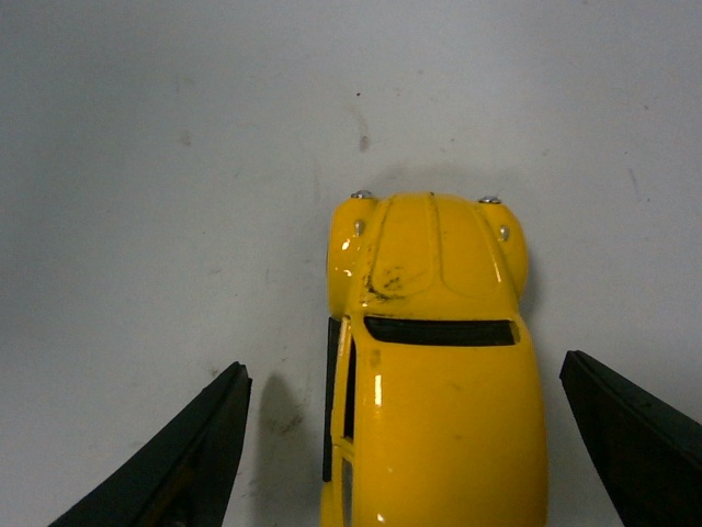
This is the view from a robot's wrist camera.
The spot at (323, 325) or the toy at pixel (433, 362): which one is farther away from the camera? spot at (323, 325)
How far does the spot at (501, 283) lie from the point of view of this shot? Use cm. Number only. 9.6
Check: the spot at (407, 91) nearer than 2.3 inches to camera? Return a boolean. False
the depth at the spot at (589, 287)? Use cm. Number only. 13.0
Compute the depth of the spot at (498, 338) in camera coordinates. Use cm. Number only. 8.6
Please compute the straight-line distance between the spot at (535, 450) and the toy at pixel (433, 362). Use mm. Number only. 24
